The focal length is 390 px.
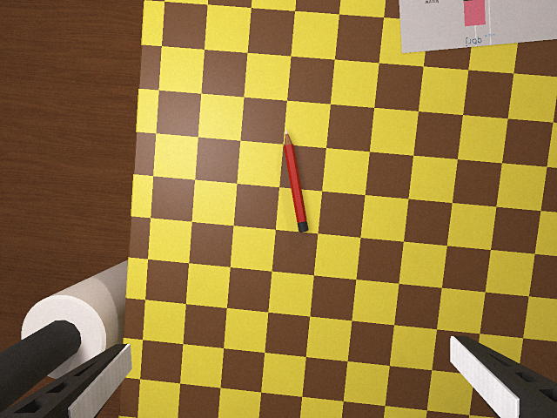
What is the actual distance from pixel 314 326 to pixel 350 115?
0.720ft

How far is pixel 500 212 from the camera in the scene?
15.33 inches

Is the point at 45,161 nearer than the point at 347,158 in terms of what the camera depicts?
No

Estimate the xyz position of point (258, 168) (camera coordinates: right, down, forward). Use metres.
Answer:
(-0.020, -0.041, 0.397)

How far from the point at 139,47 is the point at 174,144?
1.078 meters

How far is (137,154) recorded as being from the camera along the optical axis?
40.1 cm

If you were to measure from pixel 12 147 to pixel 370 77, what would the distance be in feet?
4.569

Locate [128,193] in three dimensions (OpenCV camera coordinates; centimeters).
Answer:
(-51.7, -5.2, 133.5)

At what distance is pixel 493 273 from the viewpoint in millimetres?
394

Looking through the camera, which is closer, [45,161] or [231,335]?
[231,335]

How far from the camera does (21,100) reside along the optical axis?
132.8cm

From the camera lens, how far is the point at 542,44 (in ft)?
1.235

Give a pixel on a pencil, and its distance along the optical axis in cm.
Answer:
[295,184], 38.6 cm

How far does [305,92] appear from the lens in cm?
38.9

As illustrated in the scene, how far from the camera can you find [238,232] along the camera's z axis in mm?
402

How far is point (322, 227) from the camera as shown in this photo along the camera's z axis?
0.398 metres

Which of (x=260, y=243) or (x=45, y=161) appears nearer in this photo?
(x=260, y=243)

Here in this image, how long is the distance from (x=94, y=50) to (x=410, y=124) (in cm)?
126.9
